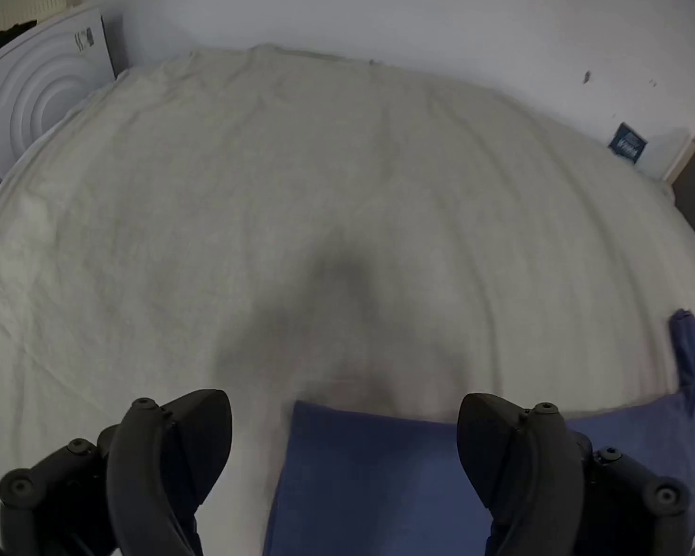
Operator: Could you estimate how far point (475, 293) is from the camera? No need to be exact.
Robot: 17 cm
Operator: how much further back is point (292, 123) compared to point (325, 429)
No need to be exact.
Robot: 15 cm
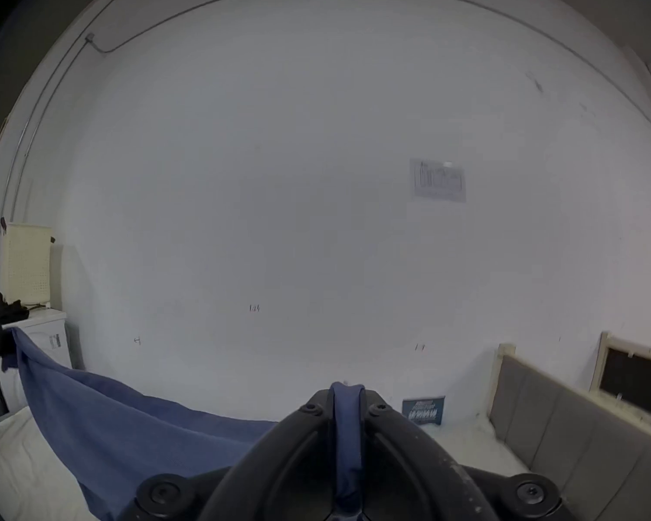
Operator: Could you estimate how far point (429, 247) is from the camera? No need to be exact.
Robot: 85 cm
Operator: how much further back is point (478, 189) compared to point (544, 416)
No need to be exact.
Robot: 47 cm
